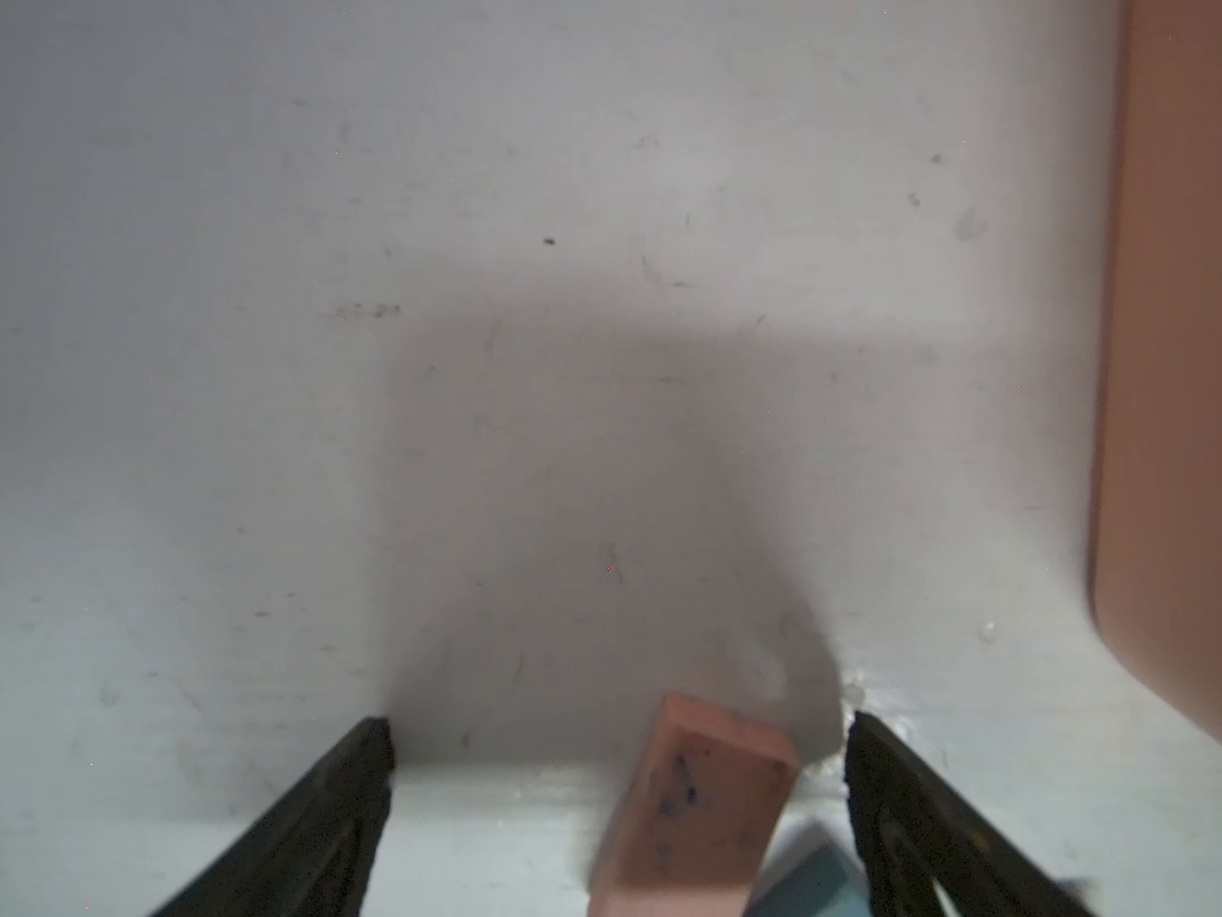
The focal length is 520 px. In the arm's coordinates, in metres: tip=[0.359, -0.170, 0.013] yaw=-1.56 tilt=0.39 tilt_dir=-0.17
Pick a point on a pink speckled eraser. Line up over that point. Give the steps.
Pink speckled eraser: pixel (690, 832)
Going straight down, the gripper lands at: (613, 731)
Error right in the picture: about 0.013 m
Error up in the picture: about -0.012 m
Picture right, in the arm's axes = (cos(yaw), sin(yaw)) = (cos(-1.56), sin(-1.56)) = (0.011, -1.000)
Picture up, in the arm's axes = (-sin(yaw), cos(yaw)) = (1.000, 0.011)
Move = error right * picture right + error up * picture up = 0.013 * (0.011, -1.000) + (-0.012) * (1.000, 0.011) = (-0.012, -0.013) m
Target = tip + move = (0.359, -0.170) + (-0.012, -0.013) = (0.347, -0.183) m
Distance to move = sqrt((-0.012)^2 + (-0.013)^2) = 0.018 m
Lined up before the move (within 0.02 m)? 0.018 < 0.02, so yes
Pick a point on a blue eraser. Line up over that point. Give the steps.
Blue eraser: pixel (823, 889)
Going straight down, the gripper lands at: (613, 731)
Error right in the picture: about 0.038 m
Error up in the picture: about -0.026 m
Picture right, in the arm's axes = (cos(yaw), sin(yaw)) = (cos(-1.56), sin(-1.56)) = (0.011, -1.000)
Picture up, in the arm's axes = (-sin(yaw), cos(yaw)) = (1.000, 0.011)
Move = error right * picture right + error up * picture up = 0.038 * (0.011, -1.000) + (-0.026) * (1.000, 0.011) = (-0.026, -0.038) m
Target = tip + move = (0.359, -0.170) + (-0.026, -0.038) = (0.333, -0.208) m
Distance to move = sqrt((-0.026)^2 + (-0.038)^2) = 0.046 m
Lined up before the move (within 0.02 m)? 0.046 >= 0.02, so no
